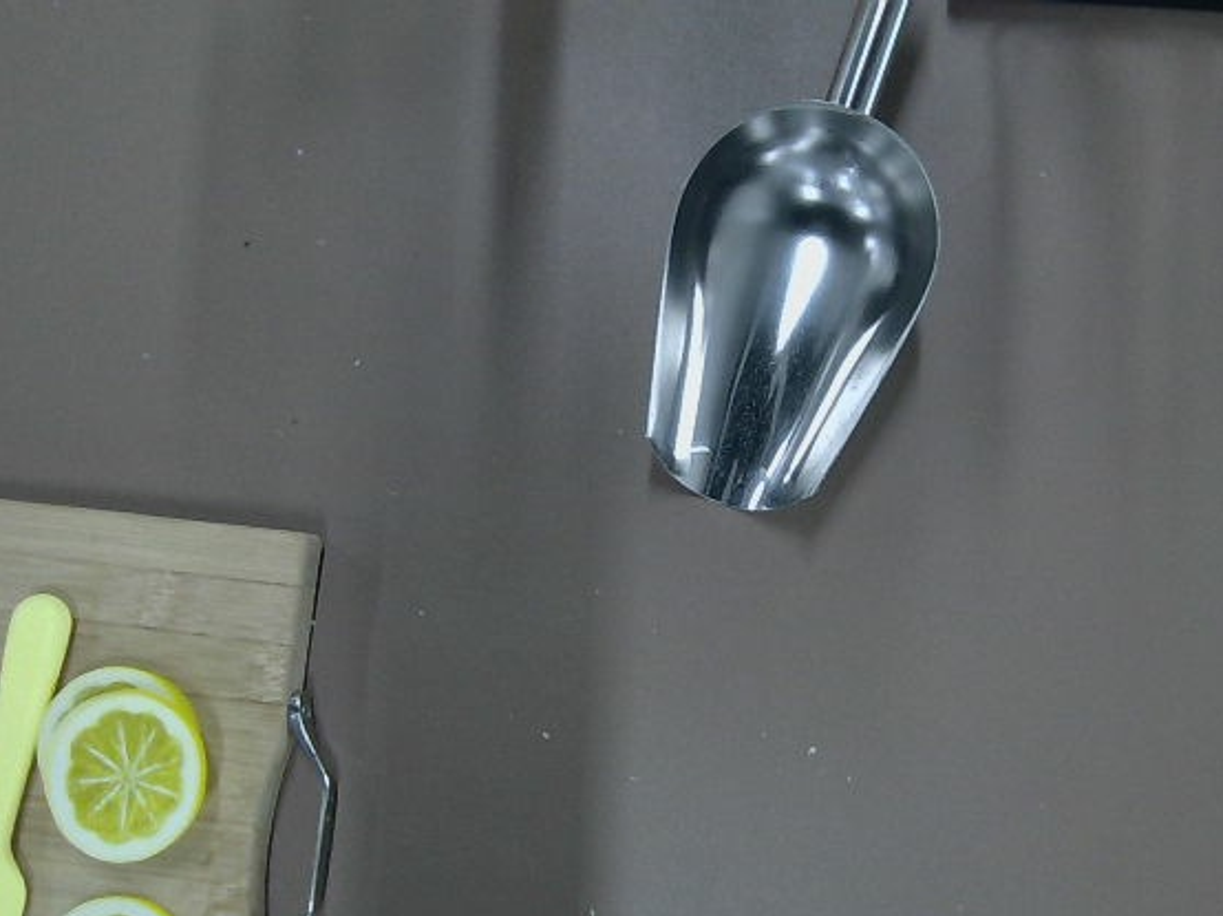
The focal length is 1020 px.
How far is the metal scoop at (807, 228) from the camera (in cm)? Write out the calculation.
Actual size ≈ 17.0 cm
Endpoints: (751, 509), (843, 50)
Apparent size = √((843 − 751)² + (509 − 50)²) = 468 px
Depth = focal length × actual size / apparent size = 1020 × 17.0 / 468 = 37.1 cm
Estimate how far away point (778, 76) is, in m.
0.418
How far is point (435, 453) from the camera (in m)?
0.407
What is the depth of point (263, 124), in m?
0.420
